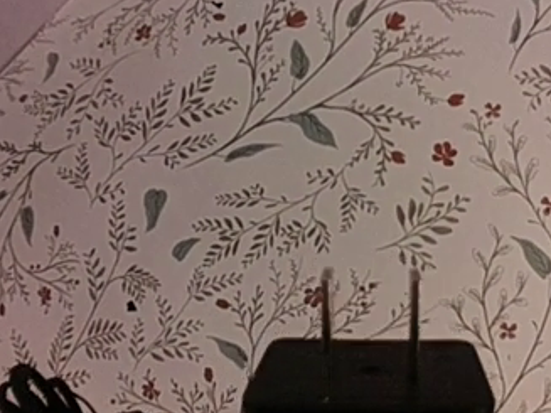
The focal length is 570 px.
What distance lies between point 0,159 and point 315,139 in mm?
276

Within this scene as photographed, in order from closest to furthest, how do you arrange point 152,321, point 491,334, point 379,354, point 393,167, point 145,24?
point 379,354 < point 491,334 < point 393,167 < point 152,321 < point 145,24

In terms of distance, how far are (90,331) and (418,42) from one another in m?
0.32

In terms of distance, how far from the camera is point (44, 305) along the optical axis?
42.8 cm

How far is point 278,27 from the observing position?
1.365 ft

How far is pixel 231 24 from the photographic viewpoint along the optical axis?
0.43 m

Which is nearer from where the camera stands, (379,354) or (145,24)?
(379,354)

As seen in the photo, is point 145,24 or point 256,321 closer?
point 256,321

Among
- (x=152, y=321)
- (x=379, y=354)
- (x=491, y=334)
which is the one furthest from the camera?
(x=152, y=321)

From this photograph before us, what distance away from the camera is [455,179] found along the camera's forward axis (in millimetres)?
365

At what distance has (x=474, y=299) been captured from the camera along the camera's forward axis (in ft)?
1.15

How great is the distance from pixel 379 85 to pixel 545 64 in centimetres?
11.9

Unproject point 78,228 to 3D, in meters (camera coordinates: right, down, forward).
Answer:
(-0.153, 0.019, 0.431)

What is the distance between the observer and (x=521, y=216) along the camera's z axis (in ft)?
1.15

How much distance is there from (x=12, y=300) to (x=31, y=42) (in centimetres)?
22.4

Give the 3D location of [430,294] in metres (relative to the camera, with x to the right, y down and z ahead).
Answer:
(0.098, 0.057, 0.358)

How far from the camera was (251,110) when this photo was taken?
1.345 feet

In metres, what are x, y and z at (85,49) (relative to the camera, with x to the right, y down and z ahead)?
(-0.164, -0.128, 0.459)

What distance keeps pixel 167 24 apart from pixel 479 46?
243 mm

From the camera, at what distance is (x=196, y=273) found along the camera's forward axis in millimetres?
400

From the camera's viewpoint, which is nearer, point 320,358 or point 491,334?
point 320,358

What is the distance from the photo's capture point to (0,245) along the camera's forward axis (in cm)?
44.8

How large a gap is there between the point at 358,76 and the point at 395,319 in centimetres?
16.9
